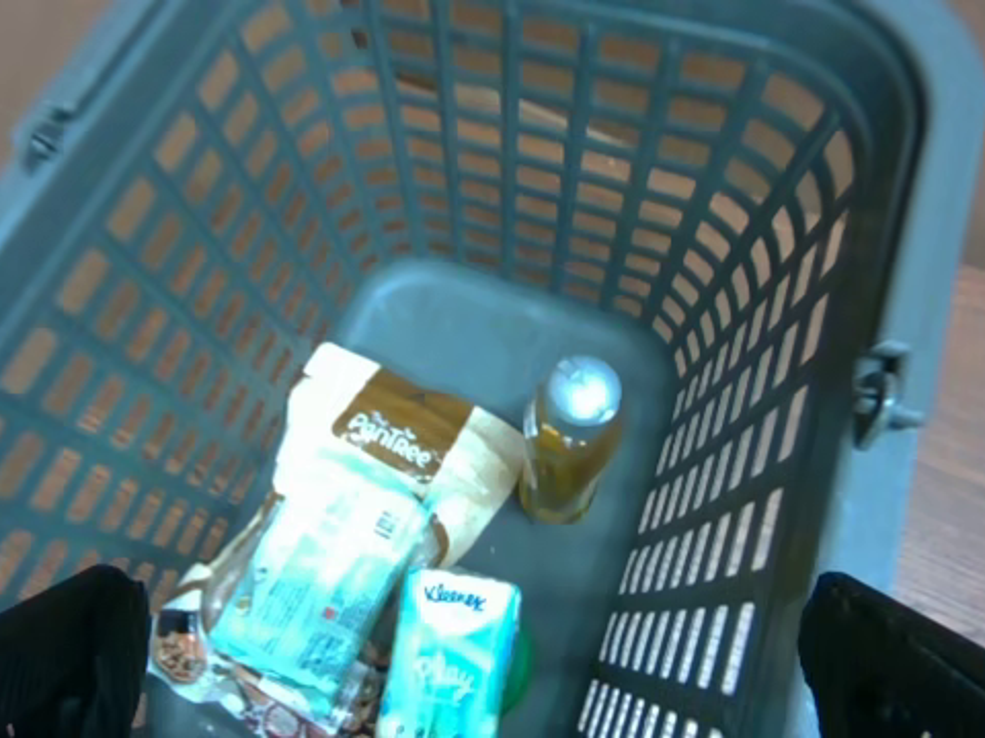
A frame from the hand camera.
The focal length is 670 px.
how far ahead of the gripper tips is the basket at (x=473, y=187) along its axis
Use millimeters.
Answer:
Around 335 millimeters to go.
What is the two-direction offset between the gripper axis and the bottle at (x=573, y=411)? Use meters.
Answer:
You'd move 0.046 meters to the right and 0.060 meters down.
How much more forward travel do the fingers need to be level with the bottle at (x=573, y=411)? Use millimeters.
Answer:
Around 163 millimeters to go.
